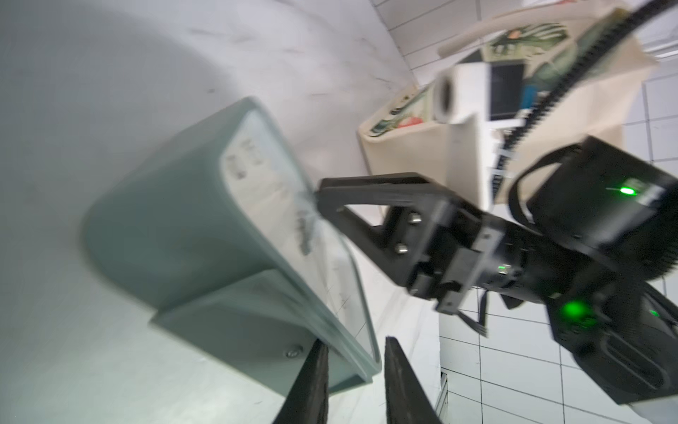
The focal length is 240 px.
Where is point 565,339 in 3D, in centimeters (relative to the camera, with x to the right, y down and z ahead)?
(14.8, 8.2, 16.5)

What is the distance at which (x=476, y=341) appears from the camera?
0.633 m

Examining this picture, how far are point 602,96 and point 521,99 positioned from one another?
0.141 meters

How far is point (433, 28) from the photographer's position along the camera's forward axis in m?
0.432

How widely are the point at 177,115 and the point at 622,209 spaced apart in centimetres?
24.9

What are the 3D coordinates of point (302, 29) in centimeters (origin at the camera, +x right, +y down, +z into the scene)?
(-4.4, -15.8, 21.8)

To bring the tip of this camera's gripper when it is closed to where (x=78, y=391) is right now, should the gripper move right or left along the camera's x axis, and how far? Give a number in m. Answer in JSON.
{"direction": "left", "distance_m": 0.109}

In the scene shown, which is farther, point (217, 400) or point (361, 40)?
point (361, 40)

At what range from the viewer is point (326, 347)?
0.294 feet

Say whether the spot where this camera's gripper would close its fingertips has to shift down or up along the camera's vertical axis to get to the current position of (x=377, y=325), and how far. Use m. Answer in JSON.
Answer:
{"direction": "down", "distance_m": 0.096}

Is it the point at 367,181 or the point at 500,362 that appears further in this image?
the point at 500,362

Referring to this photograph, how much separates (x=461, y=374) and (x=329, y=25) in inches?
30.80

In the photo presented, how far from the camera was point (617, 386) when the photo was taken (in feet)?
0.486

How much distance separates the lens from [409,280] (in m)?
0.159

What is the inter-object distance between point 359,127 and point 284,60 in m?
0.126

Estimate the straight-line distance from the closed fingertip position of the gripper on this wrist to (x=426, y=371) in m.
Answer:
0.545

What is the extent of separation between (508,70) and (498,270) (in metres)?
0.117

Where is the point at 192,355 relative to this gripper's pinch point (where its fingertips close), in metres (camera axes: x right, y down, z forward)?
(-0.087, 0.023, 0.036)

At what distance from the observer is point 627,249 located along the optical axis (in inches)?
5.45

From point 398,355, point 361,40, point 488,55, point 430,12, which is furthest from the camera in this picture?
point 430,12

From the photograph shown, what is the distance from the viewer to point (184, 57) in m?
0.132

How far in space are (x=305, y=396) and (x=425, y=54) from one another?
0.582m

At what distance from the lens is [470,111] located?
0.144 metres

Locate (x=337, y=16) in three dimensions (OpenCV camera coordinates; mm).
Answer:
(-16, -209, 270)

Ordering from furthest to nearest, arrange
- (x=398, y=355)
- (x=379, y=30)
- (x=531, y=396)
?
(x=531, y=396)
(x=379, y=30)
(x=398, y=355)

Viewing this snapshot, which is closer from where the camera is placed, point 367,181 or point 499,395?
point 367,181

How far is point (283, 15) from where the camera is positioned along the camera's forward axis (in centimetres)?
19.8
